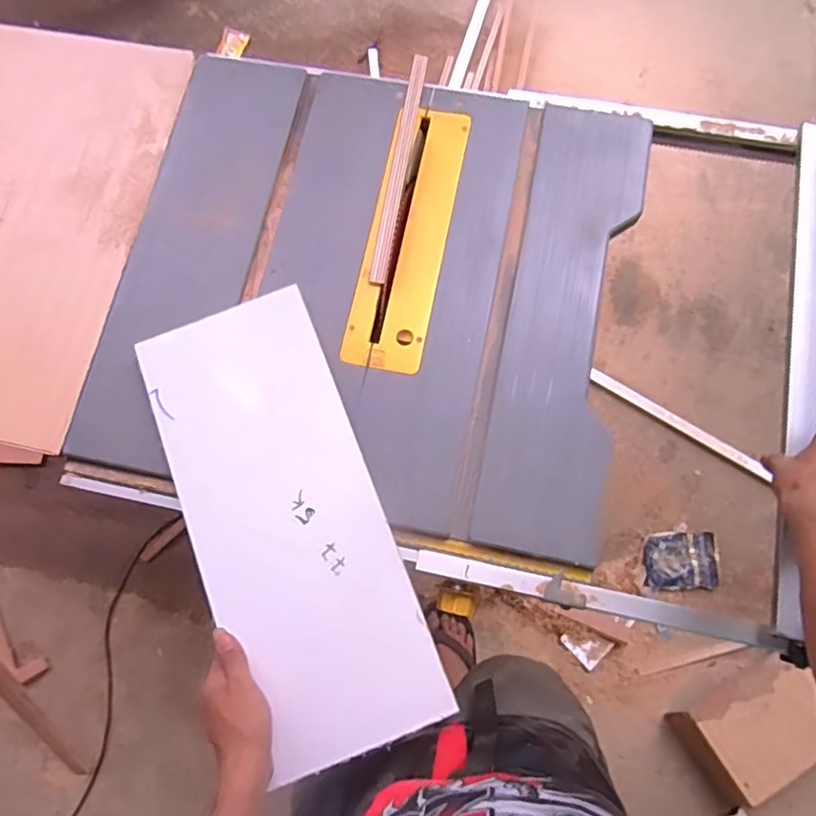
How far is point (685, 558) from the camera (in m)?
1.435
